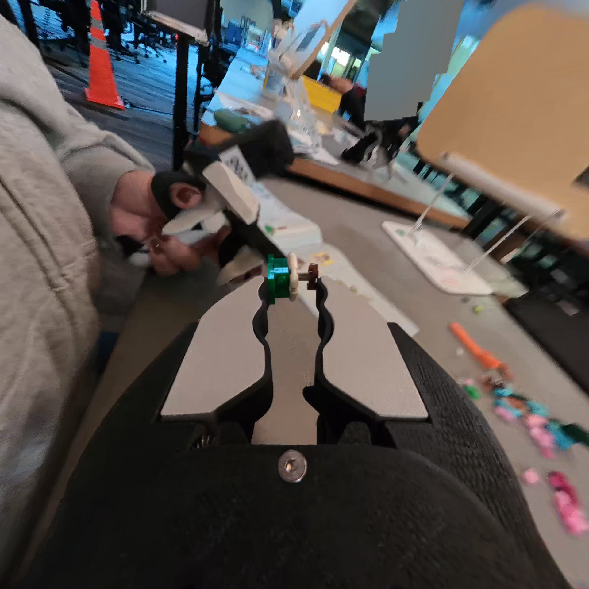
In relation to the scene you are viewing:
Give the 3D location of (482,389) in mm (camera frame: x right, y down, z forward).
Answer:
(218, 110, 287)

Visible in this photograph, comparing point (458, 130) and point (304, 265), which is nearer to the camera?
point (304, 265)

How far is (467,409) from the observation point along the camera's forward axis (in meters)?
0.06

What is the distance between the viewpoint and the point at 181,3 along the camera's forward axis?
665 millimetres

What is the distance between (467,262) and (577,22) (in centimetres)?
38.8

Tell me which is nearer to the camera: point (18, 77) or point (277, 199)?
point (18, 77)

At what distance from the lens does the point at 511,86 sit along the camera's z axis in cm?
39.3

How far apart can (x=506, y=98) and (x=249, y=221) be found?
0.53 metres

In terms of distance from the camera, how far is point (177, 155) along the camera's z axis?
107.7 cm

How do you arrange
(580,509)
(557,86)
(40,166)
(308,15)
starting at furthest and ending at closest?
1. (308,15)
2. (557,86)
3. (580,509)
4. (40,166)

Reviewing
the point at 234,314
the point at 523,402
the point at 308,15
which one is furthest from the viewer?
the point at 308,15

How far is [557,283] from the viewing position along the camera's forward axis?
1.53m

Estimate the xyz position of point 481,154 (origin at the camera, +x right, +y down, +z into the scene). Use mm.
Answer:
(319, -239, 421)

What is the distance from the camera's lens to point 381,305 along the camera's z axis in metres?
0.34

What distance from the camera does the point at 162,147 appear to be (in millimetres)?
2169

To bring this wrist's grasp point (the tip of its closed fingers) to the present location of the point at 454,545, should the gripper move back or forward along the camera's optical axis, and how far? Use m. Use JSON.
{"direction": "back", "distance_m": 0.104}

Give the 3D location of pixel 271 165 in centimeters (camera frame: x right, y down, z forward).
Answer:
(-2.4, -13.4, 25.6)

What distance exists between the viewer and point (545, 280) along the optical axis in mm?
1682

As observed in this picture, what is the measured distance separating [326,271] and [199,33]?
818 mm

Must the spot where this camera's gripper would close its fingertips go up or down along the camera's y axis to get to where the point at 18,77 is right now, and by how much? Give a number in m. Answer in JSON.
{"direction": "up", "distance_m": 0.112}

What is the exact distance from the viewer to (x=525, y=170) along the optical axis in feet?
1.30

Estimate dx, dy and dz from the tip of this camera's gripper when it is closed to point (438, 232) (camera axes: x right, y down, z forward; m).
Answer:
(0.398, -0.164, 0.537)

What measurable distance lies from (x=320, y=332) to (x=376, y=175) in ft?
2.37

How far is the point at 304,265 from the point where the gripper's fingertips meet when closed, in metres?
0.19

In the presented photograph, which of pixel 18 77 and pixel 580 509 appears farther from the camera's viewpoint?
pixel 580 509

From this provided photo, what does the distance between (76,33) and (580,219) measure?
497.5cm

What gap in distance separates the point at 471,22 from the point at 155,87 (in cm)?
558.9
